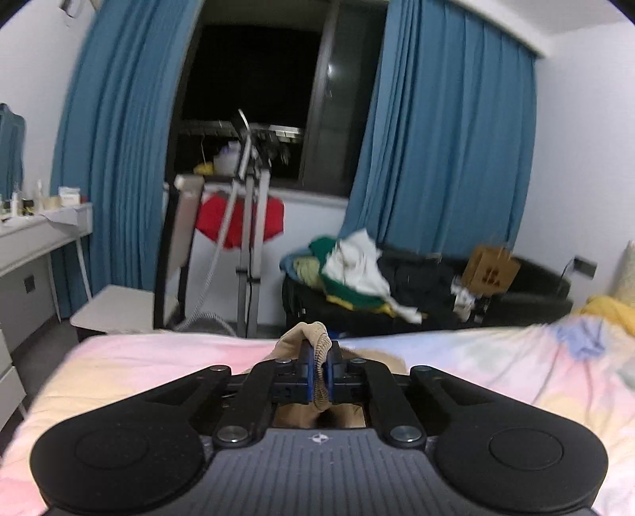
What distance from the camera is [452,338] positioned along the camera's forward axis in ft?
2.204

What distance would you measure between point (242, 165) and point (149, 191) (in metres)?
0.822

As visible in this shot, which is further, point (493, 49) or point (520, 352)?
point (493, 49)

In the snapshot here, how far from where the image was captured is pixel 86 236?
1.459 m

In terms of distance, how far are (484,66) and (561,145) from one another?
30.85 inches

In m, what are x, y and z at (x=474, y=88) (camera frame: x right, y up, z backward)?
(1.038, 1.274, -1.567)

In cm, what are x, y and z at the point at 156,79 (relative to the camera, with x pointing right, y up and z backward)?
(-98.3, 115.1, -128.8)

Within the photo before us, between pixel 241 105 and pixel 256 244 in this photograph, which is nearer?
pixel 256 244

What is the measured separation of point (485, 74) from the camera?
59.00 inches

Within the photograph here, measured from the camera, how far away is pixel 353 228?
175.3 centimetres

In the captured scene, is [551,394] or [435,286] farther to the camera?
[435,286]

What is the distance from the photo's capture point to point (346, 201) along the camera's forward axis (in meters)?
1.750

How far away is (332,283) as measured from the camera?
4.200 feet

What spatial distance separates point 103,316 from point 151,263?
722 mm

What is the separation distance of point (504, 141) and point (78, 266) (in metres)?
3.027

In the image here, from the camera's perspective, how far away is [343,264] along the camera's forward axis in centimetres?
132.0

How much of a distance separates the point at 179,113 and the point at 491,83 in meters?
2.167

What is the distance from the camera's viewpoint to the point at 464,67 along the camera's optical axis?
58.05 inches

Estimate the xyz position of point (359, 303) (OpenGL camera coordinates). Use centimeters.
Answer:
(15.6, -12.3, -126.0)

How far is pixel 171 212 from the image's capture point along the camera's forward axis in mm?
827

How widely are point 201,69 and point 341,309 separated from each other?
1815 mm

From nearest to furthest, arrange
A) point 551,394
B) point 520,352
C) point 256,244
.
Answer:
1. point 551,394
2. point 520,352
3. point 256,244

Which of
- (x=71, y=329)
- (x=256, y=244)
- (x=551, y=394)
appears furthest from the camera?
(x=71, y=329)
